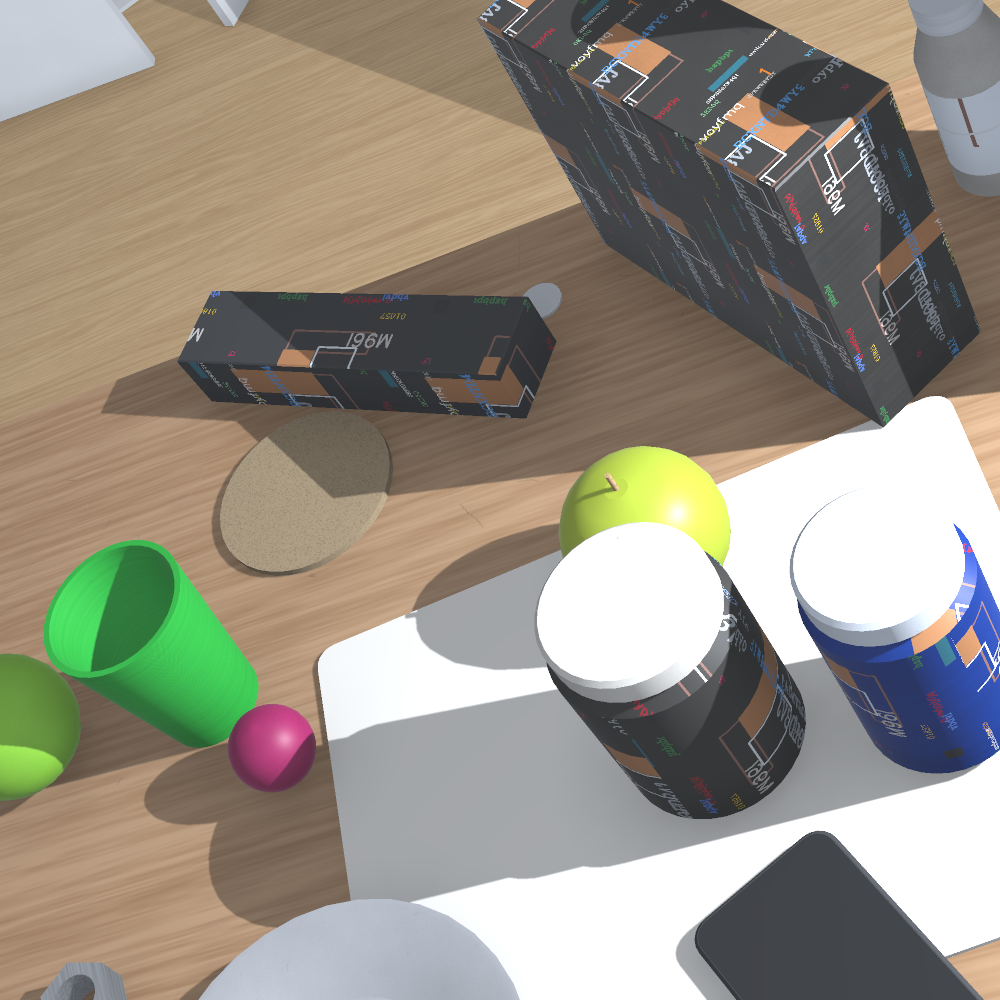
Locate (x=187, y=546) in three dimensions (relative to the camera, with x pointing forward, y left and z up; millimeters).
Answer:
(1035, 160, -24)

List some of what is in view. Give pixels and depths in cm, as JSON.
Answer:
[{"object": "jar", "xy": [904, 625], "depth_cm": 70.4}, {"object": "coin", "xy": [545, 298], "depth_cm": 102.5}]

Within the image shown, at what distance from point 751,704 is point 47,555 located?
45.5cm

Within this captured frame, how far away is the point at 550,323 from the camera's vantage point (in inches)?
40.01

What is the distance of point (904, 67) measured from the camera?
6.575 ft

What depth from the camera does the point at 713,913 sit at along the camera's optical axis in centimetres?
78.9

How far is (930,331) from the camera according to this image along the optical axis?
2.879ft

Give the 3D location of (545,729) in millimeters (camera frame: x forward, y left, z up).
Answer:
(879, -20, -100)

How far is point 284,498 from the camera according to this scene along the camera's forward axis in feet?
3.34

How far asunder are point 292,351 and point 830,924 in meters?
0.42

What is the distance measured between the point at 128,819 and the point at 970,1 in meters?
0.53

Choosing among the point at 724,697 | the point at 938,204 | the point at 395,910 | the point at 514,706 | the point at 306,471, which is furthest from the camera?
the point at 306,471

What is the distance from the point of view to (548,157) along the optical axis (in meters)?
2.15

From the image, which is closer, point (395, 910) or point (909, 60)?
point (395, 910)

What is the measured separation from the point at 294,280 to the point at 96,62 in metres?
0.53

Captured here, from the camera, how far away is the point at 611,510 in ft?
2.77

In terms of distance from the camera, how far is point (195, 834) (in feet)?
3.05

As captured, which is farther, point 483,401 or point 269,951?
point 483,401
